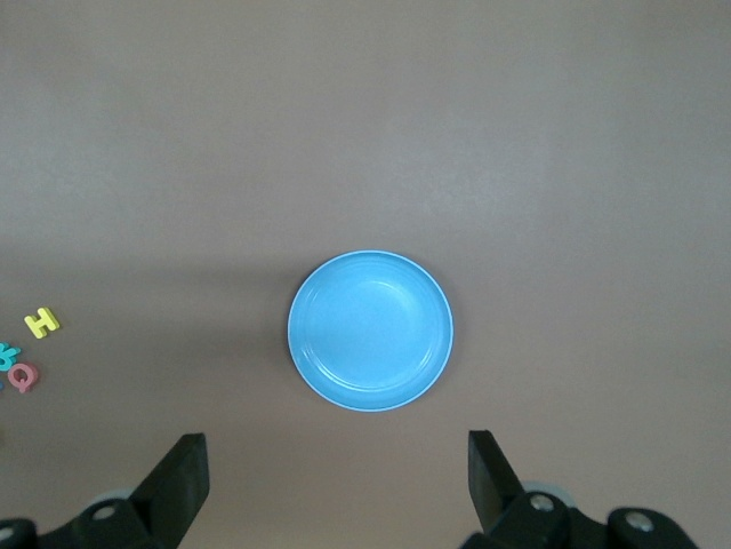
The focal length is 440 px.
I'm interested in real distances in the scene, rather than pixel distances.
The segment joining pixel 18,289 and pixel 332,243 has a length of 40 cm.
From the viewpoint of this photo, pixel 398,257 is 52 cm away.
The photo places pixel 332,108 at a depth of 52 cm.
In camera coordinates, pixel 238,495 has a depth of 58 cm.
Relative to the camera, pixel 18,289 sits at a depth of 55 cm.
Relative to the camera, pixel 524,418 sits at a depth of 56 cm.
